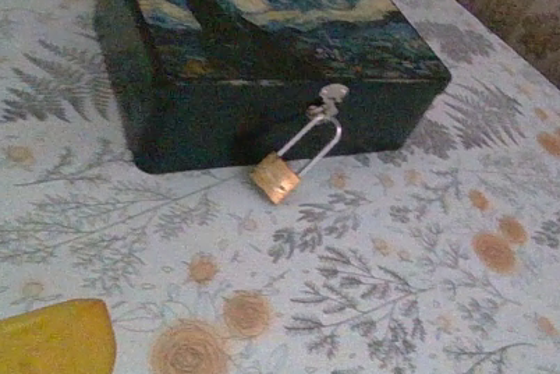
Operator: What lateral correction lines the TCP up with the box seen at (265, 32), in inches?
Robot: 2.2 in to the left
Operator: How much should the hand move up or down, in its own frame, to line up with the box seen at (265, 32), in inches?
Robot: 1.5 in down
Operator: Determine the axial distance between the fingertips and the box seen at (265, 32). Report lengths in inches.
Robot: Roughly 11.9 in
